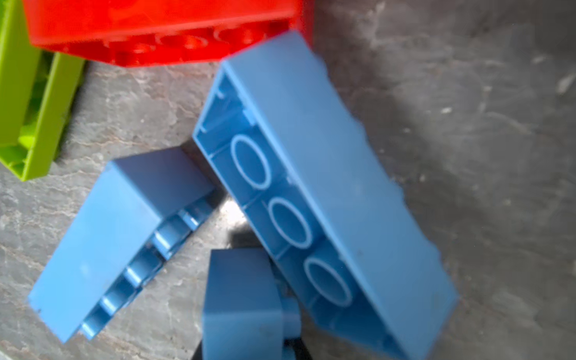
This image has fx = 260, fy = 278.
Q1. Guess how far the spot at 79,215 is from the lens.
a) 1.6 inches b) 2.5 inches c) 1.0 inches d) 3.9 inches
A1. b

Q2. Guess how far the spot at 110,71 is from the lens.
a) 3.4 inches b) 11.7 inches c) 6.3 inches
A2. a

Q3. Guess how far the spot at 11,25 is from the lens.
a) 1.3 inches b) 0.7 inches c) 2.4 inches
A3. c

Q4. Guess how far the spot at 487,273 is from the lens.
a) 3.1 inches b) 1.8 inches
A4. a

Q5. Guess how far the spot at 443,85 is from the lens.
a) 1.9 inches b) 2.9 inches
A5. b

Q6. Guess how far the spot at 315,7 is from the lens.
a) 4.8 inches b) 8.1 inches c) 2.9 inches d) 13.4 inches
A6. c

